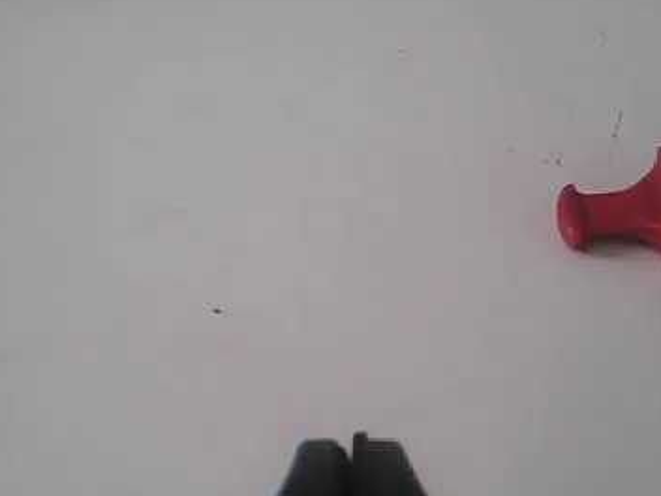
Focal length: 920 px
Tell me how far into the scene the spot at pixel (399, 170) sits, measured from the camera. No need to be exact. Estimated at 35 cm.
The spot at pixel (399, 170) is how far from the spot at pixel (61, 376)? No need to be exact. Approximately 14 cm.
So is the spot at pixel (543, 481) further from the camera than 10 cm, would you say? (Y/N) Y.
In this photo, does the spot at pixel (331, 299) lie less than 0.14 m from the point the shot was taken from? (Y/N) N.
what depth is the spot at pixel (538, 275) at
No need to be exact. Depth: 31 cm.
